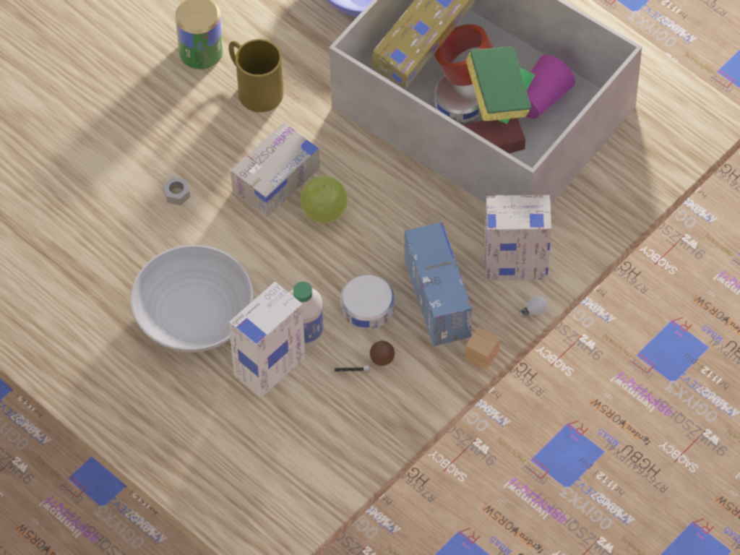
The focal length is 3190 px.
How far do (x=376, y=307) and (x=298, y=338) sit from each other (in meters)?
0.148

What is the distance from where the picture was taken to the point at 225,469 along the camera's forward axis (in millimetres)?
4899

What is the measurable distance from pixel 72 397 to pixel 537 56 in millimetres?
978

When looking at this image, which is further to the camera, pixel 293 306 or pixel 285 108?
pixel 285 108

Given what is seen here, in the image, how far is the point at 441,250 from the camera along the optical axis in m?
4.995

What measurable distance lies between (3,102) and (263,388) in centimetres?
70.6

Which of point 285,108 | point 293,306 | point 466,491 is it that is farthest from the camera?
point 466,491

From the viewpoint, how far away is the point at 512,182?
198.29 inches

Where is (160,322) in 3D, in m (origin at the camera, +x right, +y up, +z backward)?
(-0.330, -0.071, -5.028)

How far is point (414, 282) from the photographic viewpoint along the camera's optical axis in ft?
16.548

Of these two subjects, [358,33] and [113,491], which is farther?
[113,491]

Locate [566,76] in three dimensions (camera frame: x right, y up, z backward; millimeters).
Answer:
(321, 327, -5197)

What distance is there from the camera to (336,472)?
4894mm

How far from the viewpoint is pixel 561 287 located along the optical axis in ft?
16.606

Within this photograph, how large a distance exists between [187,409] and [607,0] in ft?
5.792

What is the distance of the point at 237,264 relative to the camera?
5.029 metres

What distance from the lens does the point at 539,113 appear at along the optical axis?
518.5cm

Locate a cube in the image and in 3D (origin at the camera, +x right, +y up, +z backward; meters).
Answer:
(482,347), at (0.175, -0.110, -4.961)

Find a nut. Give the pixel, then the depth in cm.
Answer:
[176,185], 515.9 cm
